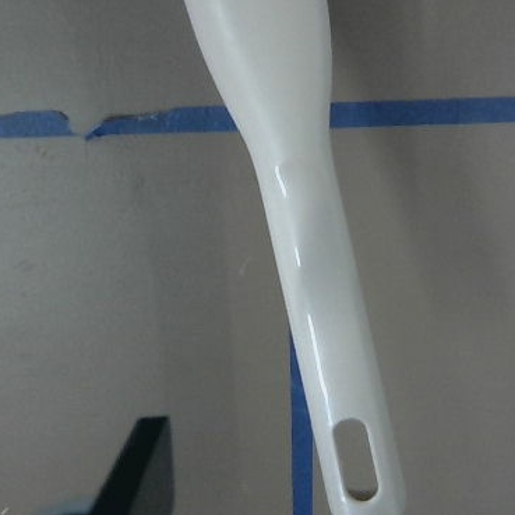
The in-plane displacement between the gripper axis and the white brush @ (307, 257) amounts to 0.4 inches to the left and 1.5 inches up.
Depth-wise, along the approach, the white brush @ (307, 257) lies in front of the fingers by 1.2 inches.
